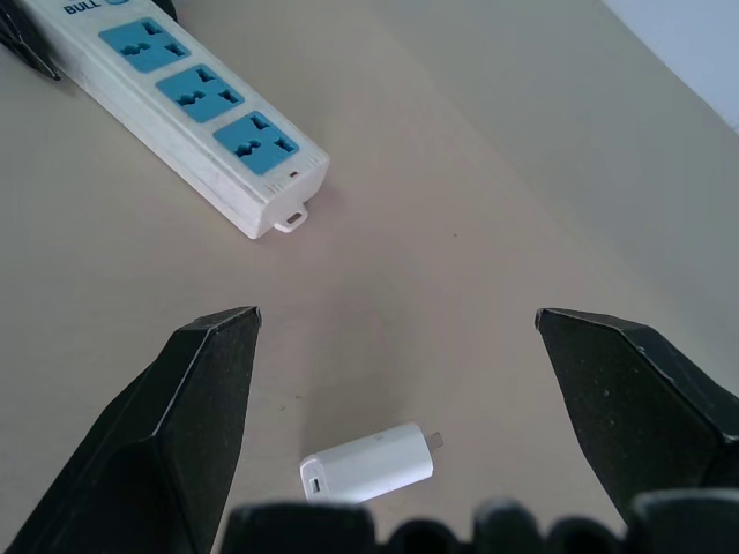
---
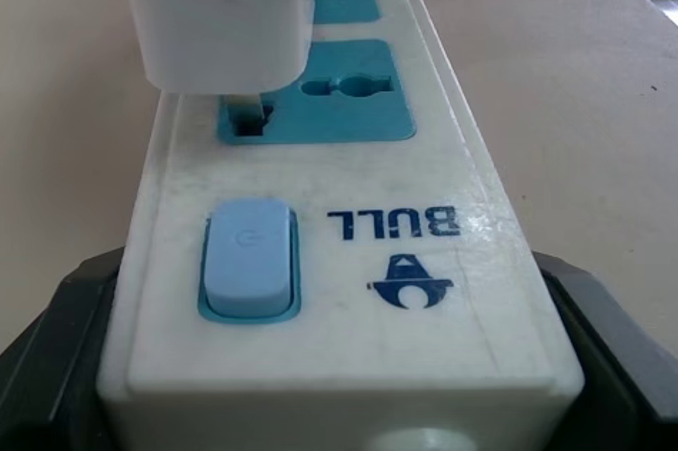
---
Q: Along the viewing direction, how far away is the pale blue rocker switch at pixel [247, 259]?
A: The z-distance from the camera to the pale blue rocker switch at pixel [247, 259] is 7.1 centimetres.
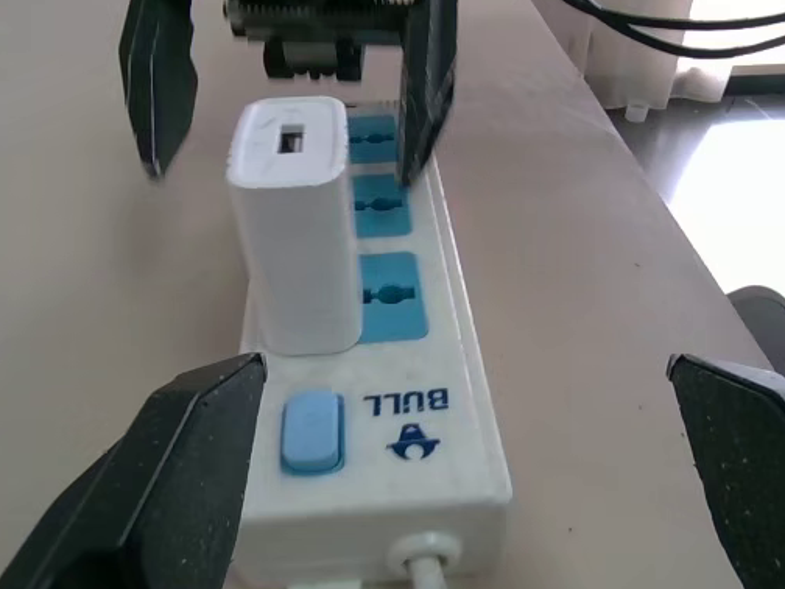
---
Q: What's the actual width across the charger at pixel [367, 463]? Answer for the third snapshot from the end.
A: The estimated width of the charger at pixel [367, 463] is 2.2 centimetres.
